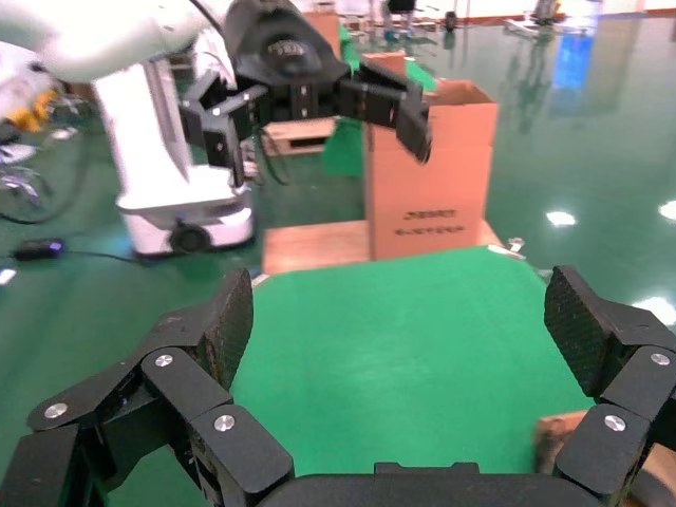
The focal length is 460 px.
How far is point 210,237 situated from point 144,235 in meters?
0.303

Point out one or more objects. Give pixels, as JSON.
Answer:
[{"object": "tall cardboard carton", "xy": [435, 169]}]

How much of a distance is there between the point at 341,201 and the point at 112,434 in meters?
2.558

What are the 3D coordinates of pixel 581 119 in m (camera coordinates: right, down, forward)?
(1.818, -1.000, 3.309)

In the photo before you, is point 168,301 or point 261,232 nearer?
point 168,301

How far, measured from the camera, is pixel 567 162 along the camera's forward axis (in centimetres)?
276.3

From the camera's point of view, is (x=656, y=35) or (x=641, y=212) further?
(x=656, y=35)

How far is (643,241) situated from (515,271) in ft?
5.139

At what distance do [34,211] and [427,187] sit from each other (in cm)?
250.4

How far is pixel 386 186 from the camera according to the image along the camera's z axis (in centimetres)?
156.3

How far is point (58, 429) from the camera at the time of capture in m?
0.086

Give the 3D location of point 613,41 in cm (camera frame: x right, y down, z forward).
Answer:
(292.1, -225.4, 467.1)

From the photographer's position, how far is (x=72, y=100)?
4486 mm

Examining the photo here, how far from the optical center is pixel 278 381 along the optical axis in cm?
72.5

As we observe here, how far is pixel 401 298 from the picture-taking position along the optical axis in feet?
2.858

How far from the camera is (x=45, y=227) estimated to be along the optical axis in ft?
8.927

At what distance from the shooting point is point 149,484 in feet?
3.962

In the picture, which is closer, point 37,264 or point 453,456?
point 453,456
